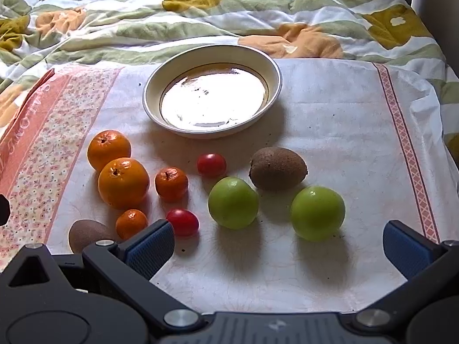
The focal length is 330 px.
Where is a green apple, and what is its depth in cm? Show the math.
Location: (316, 207)
Edges: (290, 213), (345, 213)
Span in pixels = 345 - 290 = 55 px
Actual span ~ 5.3 cm
Distance from the camera = focal length * actual span / span in pixels = 330 * 5.3 / 55 = 31.8 cm
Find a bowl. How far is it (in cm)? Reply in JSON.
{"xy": [211, 90], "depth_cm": 47.9}
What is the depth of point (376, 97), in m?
0.47
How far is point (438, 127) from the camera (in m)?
0.38
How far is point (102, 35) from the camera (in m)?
0.92
